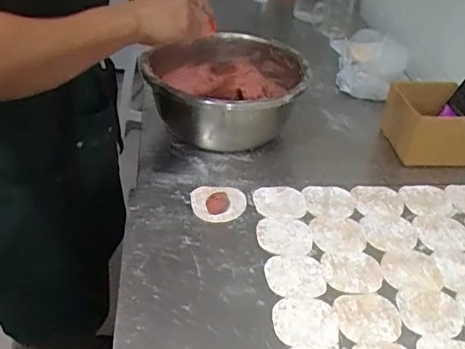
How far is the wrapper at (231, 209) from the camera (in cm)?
78.9
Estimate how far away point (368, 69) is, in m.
1.04
